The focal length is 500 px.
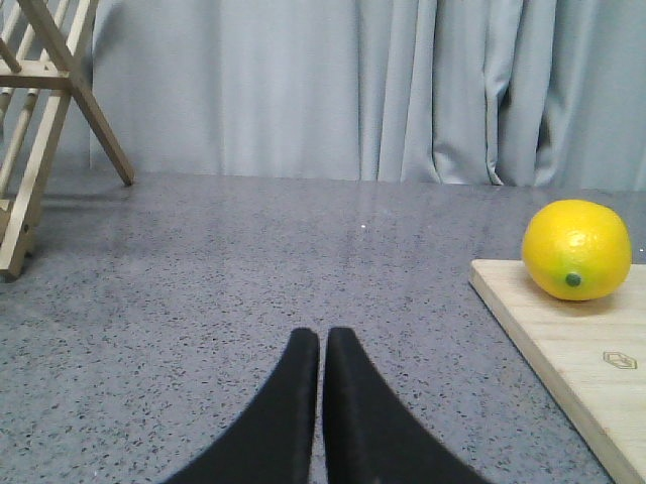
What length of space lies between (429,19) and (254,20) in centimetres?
22.2

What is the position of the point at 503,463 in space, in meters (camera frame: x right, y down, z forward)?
(0.081, 0.109, 0.226)

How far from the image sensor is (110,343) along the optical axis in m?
0.300

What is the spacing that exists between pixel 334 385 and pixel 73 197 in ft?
1.841

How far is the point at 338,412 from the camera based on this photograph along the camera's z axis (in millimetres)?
86

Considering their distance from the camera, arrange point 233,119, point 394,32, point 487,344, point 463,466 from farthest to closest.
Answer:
point 233,119, point 394,32, point 487,344, point 463,466

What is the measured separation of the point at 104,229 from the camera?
48.0cm

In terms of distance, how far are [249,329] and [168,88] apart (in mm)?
447

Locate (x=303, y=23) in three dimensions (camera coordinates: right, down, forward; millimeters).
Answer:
(-26, -255, 642)

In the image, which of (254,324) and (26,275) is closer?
(254,324)

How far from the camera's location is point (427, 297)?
14.78 inches

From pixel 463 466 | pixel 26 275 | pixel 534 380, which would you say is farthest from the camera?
pixel 26 275

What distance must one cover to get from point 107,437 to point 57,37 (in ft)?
1.072

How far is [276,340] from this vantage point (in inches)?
12.25

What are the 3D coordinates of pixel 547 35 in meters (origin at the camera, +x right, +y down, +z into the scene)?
(0.285, -0.237, 0.638)

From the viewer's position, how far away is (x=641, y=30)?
682 mm

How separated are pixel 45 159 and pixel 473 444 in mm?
381

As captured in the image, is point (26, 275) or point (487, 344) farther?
point (26, 275)

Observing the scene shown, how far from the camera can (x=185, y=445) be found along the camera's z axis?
227 millimetres

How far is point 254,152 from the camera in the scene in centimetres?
70.1

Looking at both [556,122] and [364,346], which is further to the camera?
[556,122]

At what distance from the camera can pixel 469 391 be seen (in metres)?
0.273

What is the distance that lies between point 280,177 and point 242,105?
0.111m
